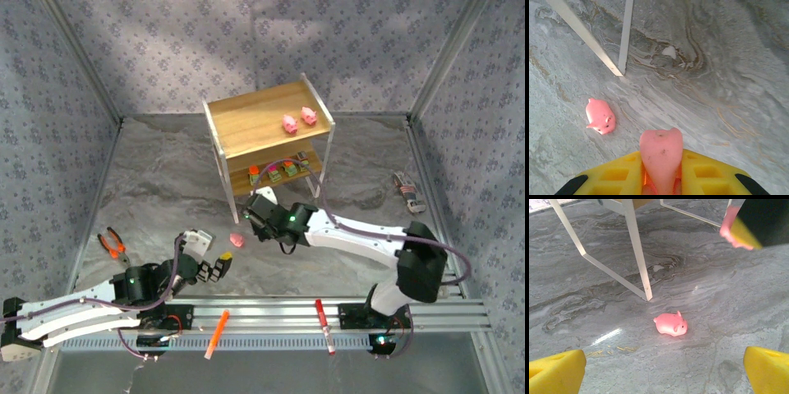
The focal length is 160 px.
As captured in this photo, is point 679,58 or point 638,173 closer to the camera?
point 638,173

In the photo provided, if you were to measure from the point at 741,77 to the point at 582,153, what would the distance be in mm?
249

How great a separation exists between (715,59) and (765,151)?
0.143 metres

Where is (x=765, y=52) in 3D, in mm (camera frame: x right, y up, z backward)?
(156, 66, -231)

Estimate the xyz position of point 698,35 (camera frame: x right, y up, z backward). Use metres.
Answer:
(0.059, 0.093, -0.238)

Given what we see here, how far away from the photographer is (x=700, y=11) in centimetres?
24.4

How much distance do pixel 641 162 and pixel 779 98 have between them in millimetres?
231

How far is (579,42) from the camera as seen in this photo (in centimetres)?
24.2

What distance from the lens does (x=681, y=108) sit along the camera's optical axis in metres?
0.223

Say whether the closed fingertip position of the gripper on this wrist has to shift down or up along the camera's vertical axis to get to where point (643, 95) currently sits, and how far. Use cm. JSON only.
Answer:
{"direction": "up", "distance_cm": 3.8}

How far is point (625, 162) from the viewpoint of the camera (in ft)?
0.248

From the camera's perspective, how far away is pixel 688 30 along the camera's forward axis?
0.240 m

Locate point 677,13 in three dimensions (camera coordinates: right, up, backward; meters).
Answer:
(0.028, 0.131, -0.245)

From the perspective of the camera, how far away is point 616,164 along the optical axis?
7.3 centimetres

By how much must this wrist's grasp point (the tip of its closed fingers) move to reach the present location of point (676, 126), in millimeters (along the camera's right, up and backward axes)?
(22, -5, -126)

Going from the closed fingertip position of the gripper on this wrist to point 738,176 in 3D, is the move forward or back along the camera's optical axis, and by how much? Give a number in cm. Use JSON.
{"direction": "back", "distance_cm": 3.2}

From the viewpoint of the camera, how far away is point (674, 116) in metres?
0.221

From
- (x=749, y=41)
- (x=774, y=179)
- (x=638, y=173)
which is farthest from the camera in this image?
(x=749, y=41)

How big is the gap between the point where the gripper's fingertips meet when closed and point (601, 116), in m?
0.130

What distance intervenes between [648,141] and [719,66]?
19.0 centimetres

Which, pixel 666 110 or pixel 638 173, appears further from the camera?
pixel 666 110

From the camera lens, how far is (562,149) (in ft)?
0.719

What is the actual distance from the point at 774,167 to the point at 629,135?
0.198 metres

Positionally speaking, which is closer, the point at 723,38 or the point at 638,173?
the point at 638,173

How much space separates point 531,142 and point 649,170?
0.758 feet

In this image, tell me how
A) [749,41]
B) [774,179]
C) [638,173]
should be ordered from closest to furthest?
1. [638,173]
2. [774,179]
3. [749,41]

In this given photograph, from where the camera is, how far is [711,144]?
0.214 metres
